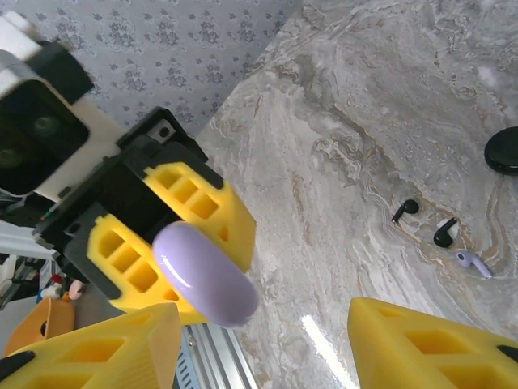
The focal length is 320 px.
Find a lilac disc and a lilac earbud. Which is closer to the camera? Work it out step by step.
Lilac disc: pixel (197, 267), depth ≈ 11.4 cm
Lilac earbud: pixel (466, 258), depth ≈ 28.9 cm
Compare the depths: 11.4 < 28.9
Answer: lilac disc
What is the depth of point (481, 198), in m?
0.310
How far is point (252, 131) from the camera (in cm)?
59.5
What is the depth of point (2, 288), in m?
1.155
